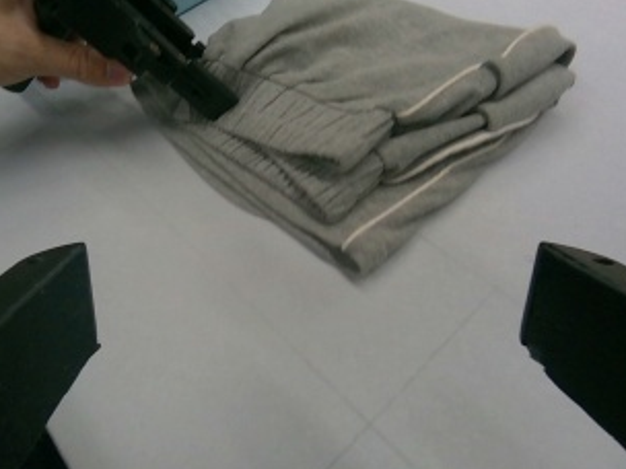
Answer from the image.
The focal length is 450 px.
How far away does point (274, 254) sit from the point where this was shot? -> 24.6 cm.
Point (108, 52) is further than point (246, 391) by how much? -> 3.6 cm.
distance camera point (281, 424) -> 19.6 cm.
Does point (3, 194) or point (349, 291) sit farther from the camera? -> Point (3, 194).
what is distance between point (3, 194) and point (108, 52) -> 12.6 cm.
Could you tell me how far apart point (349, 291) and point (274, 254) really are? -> 4.5 cm.
